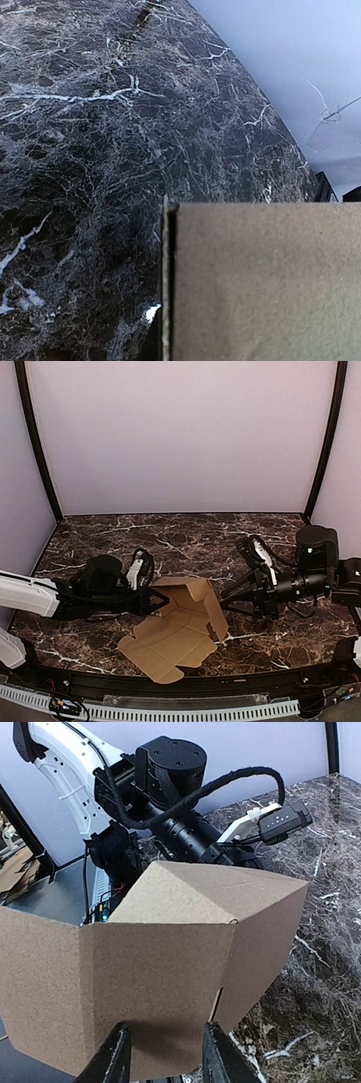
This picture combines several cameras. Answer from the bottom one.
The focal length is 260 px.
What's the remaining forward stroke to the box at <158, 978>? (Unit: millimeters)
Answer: 10 millimeters
